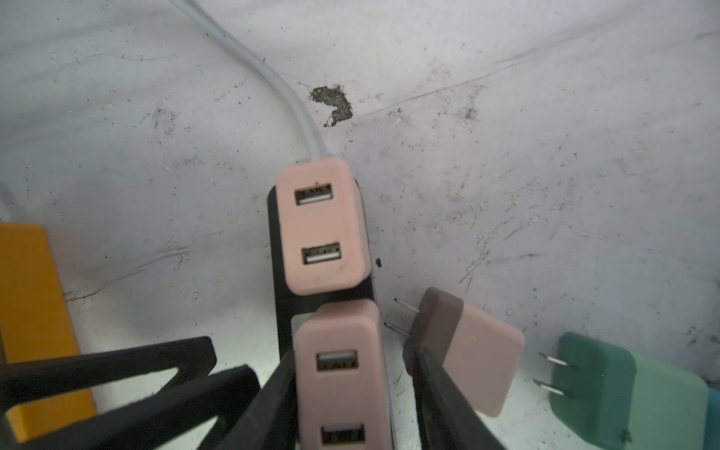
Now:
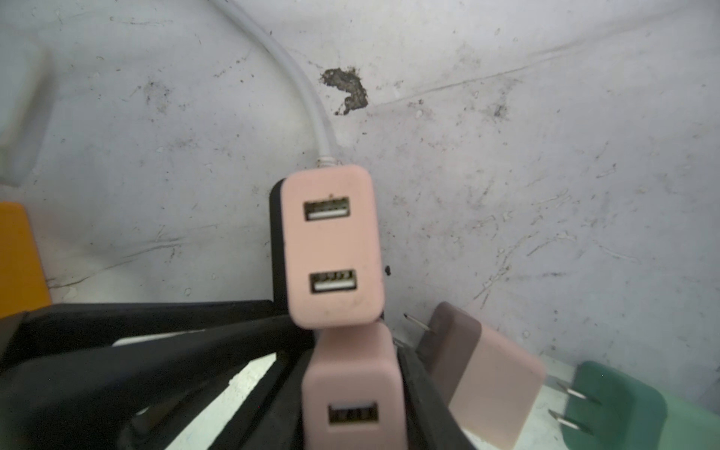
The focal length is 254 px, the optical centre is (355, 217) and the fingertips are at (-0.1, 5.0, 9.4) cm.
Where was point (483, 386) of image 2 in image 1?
[468, 357]
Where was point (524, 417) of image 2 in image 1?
[508, 383]
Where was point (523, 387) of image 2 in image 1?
[505, 357]
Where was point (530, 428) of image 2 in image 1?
[519, 400]
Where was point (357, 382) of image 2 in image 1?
[340, 334]
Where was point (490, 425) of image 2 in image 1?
[478, 393]
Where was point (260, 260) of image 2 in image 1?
[262, 261]
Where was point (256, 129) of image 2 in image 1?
[254, 143]
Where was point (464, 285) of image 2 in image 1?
[449, 271]
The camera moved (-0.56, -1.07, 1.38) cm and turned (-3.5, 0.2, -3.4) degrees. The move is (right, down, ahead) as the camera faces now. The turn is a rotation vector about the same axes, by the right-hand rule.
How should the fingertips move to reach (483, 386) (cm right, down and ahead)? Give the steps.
Match in image 1: (468, 357)
Lens distortion: small
Without the rotation = (468, 357) rotated by (3.5, -0.2, 3.4) degrees = (456, 343)
Parallax in y = 343 − 386 = -43 px
Pixels from centre = 343 − 217 = 126 px
Depth = (focal length × move down − pixels from centre × move ahead) ÷ parallax = (254 × (-1.07) − 126 × 1.38) ÷ (-43) = (-271.78 − 173.88) ÷ (-43) = -445.66 ÷ (-43) = 10.4 cm
Right of the camera ≈ 5.3 cm
Down from the camera ≈ 6.5 cm
From the fingertips = (right, down, depth) − fingertips = (5.3, 6.5, 10.4) − (-0.1, 5.0, 9.4) = (5.4, 1.5, 1.0) cm
Would the fingertips close on that exact spot? no
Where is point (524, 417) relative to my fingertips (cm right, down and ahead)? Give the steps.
Match in image 1: (508, 383)
Lens distortion: small
Without the rotation = (508, 383) rotated by (3.5, -0.2, 3.4) degrees = (492, 370)
Parallax in y = 370 − 417 = -47 px
Pixels from centre = 370 − 217 = 153 px
Depth = (focal length × move down − pixels from centre × move ahead) ÷ parallax = (254 × (-1.07) − 153 × 1.38) ÷ (-47) = (-271.78 − 211.14) ÷ (-47) = -482.92 ÷ (-47) = 10.3 cm
Right of the camera ≈ 6.9 cm
Down from the camera ≈ 7.6 cm
From the fingertips = (right, down, depth) − fingertips = (6.9, 7.6, 10.3) − (-0.1, 5.0, 9.4) = (7.0, 2.6, 0.9) cm
Would the fingertips close on that exact spot? no
